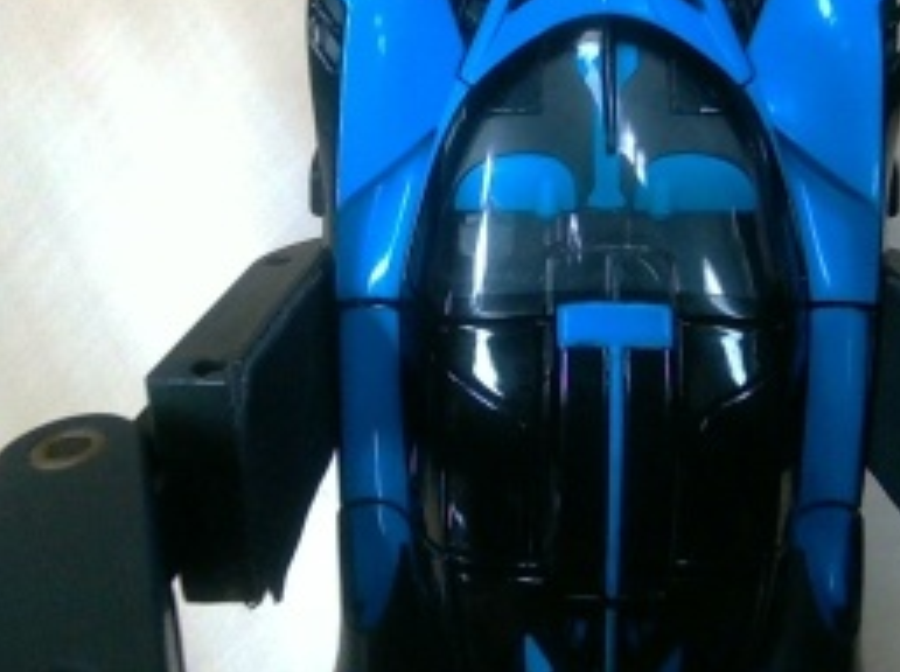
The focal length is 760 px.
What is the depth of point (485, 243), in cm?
7.5
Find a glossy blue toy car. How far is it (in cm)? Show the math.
Position in the image: (611, 8)
Endpoints: (337, 255), (877, 255)
Apparent span = 877 - 337 = 540 px
Real span ≈ 5.4 cm
Distance = focal length · real span / apparent span = 760 · 5.4 / 540 = 7.6 cm
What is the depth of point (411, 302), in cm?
7.6
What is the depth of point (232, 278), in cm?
12.8
